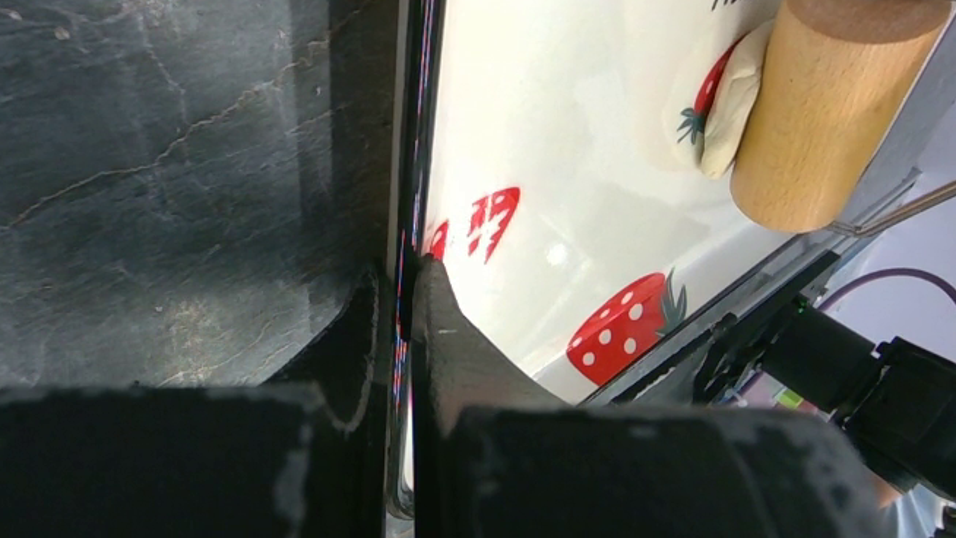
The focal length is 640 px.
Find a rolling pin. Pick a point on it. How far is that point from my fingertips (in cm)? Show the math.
Where the fingertips would meet: at (402, 272), depth: about 14.9 cm
Rolling pin: at (854, 38), depth: about 17.3 cm
Forward = object depth - fingertip depth = 17.3 - 14.9 = 2.4 cm
Right of the fingertips: about 12.4 cm
Down from the fingertips: about -6.1 cm
Straight-line distance = sqrt(forward^2 + right^2 + down^2) = sqrt(2.4^2 + 12.4^2 + (-6.1)^2) = 14.0 cm
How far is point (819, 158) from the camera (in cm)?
20.3
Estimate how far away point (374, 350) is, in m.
0.093
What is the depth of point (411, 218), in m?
0.138
